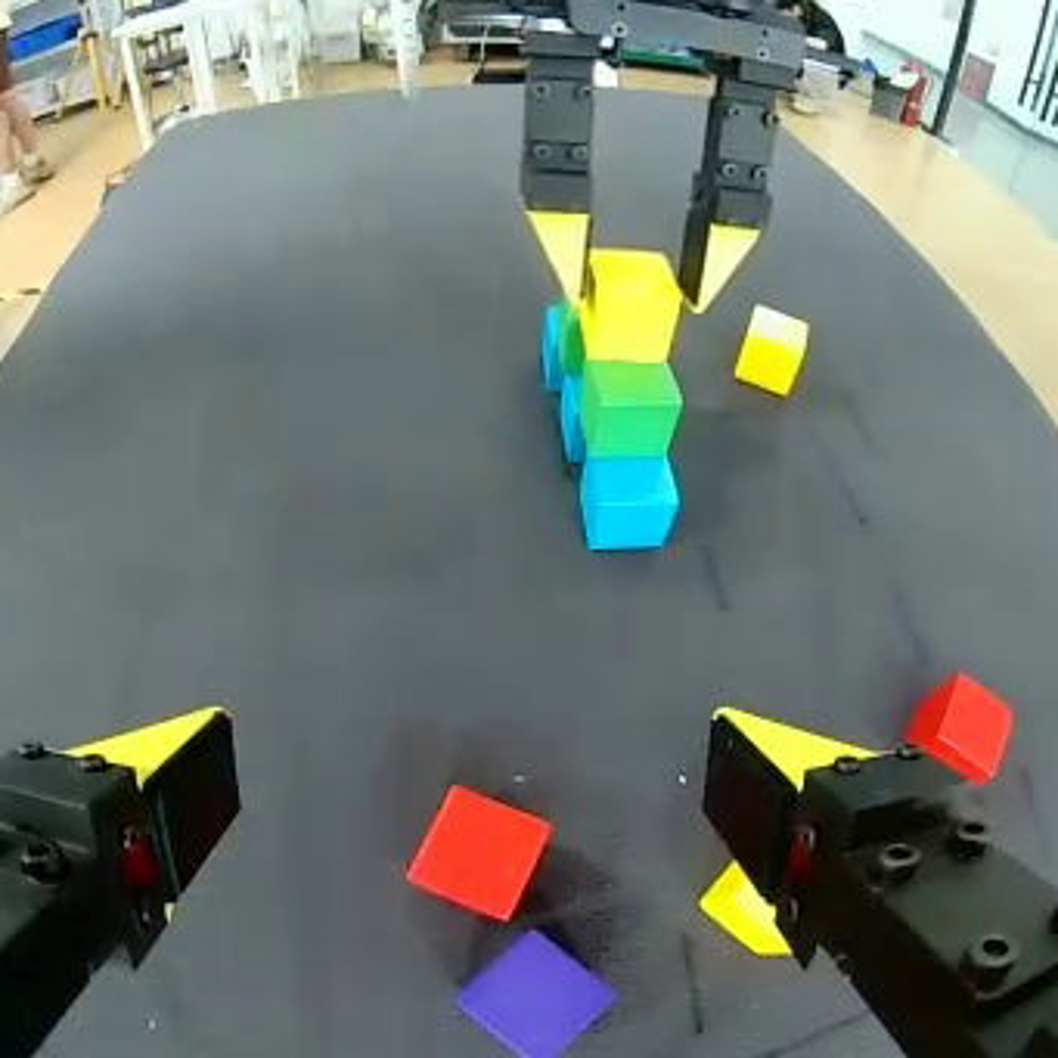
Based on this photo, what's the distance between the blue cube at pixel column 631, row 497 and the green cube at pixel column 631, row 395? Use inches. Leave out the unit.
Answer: 1.5
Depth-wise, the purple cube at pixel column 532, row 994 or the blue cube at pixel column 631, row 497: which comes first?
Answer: purple cube
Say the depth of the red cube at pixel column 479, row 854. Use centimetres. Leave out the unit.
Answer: 15.7
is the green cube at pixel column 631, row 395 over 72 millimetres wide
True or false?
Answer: false
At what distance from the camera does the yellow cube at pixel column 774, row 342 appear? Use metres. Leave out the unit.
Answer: 0.299
